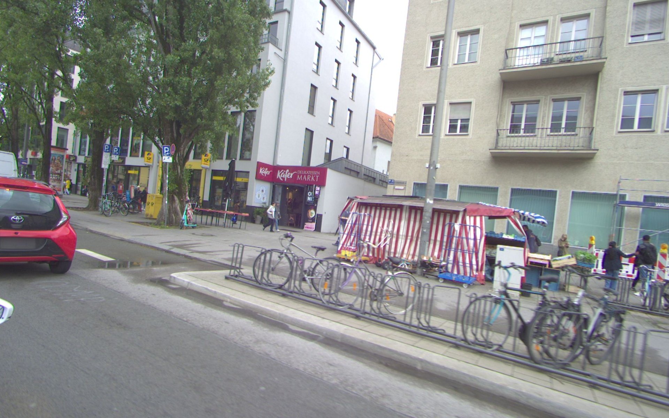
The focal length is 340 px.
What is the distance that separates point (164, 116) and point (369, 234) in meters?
10.8

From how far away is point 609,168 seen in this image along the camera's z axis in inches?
618

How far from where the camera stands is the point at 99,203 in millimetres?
17838

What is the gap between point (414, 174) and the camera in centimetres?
2039

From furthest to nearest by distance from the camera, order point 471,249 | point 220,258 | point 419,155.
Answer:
1. point 419,155
2. point 471,249
3. point 220,258

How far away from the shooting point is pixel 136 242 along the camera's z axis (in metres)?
10.3

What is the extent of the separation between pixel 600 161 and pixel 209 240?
17419 mm

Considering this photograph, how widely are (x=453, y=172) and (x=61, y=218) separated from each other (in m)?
17.8

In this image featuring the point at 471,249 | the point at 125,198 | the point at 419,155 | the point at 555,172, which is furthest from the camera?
the point at 125,198

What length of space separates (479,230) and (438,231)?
1.12 meters

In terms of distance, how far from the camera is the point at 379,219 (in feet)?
36.8

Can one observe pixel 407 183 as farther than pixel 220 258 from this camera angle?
Yes

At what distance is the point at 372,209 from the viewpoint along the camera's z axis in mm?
11453

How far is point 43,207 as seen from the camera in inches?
228

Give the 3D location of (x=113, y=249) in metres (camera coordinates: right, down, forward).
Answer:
(-5.59, 0.75, 8.65)

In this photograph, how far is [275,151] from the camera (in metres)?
25.8

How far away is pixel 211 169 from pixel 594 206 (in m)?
24.5

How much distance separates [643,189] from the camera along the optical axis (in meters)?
15.1

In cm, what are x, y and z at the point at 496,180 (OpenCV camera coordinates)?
(845, -192, 1808)

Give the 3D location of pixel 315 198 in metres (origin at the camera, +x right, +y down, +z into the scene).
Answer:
(-1.42, -1.33, 23.55)

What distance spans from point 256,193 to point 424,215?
16.7m

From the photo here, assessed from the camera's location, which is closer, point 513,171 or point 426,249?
point 426,249
